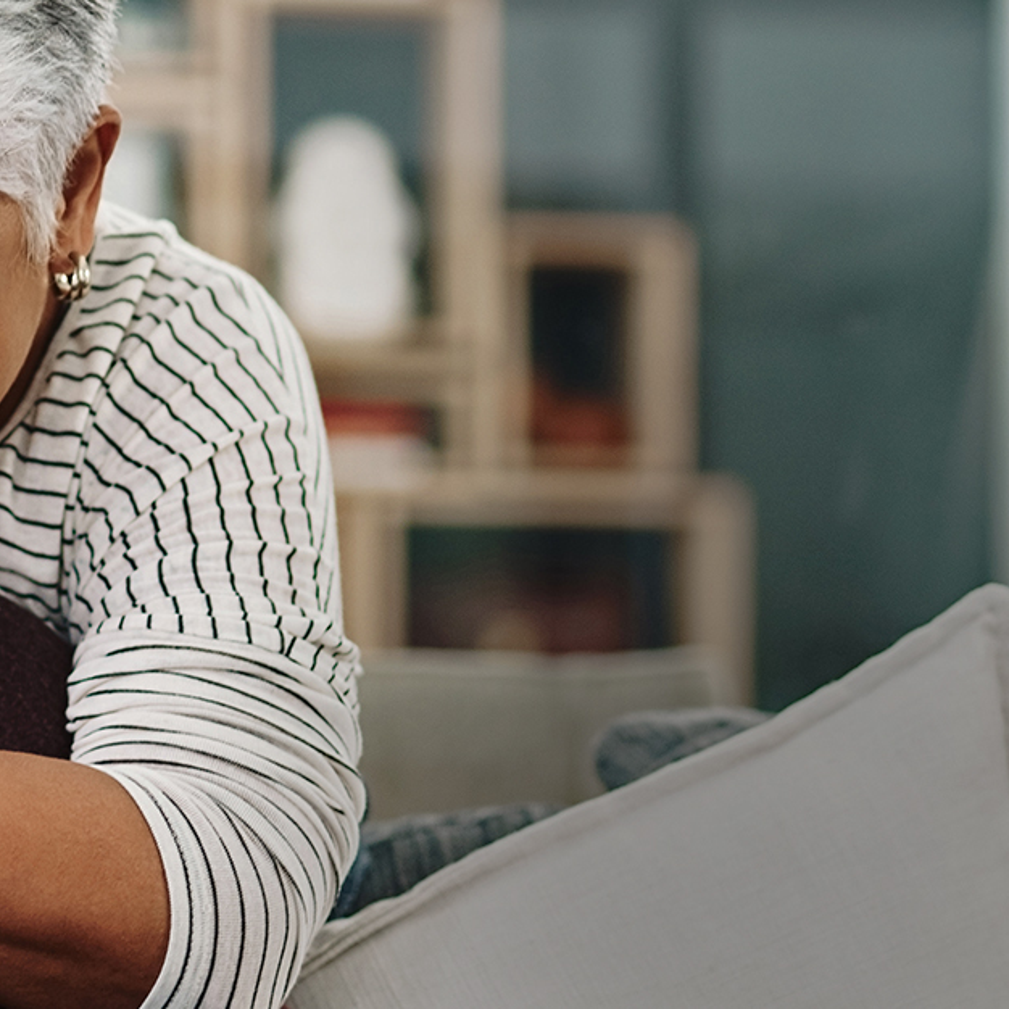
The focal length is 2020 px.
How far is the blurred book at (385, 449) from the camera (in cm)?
397.1
